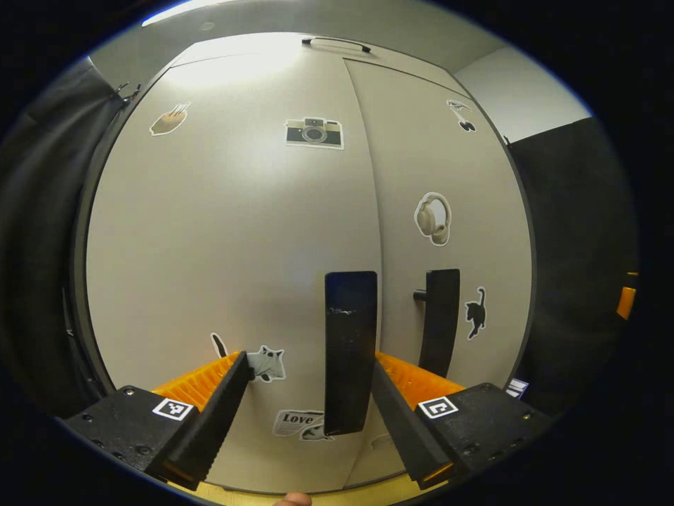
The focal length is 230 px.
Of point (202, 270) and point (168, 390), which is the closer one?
point (168, 390)

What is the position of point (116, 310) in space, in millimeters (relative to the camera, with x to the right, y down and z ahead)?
(-176, 54, 109)

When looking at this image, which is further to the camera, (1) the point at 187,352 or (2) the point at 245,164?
(2) the point at 245,164

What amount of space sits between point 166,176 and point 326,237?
0.475 feet

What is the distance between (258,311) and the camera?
0.457 ft

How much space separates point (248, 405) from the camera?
12.5cm

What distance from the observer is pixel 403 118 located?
189 millimetres

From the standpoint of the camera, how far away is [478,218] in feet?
0.615

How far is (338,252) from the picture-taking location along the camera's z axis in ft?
0.515

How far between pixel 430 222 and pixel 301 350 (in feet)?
0.494

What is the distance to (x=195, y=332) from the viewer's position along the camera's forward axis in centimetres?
12.6

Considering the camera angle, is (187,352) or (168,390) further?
(187,352)

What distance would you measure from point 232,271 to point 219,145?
4.72 inches

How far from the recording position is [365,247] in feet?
0.531

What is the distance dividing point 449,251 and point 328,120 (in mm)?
168

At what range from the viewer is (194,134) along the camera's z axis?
0.142 m

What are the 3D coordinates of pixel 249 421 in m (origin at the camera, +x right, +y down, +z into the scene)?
(-0.064, 0.156, 0.122)

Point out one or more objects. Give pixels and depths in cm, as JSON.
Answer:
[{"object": "cat-face sticker", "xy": [267, 363], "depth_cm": 13.5}, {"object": "headphone sticker", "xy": [432, 218], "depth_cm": 17.7}, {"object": "black cat sticker", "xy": [474, 313], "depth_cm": 17.7}]
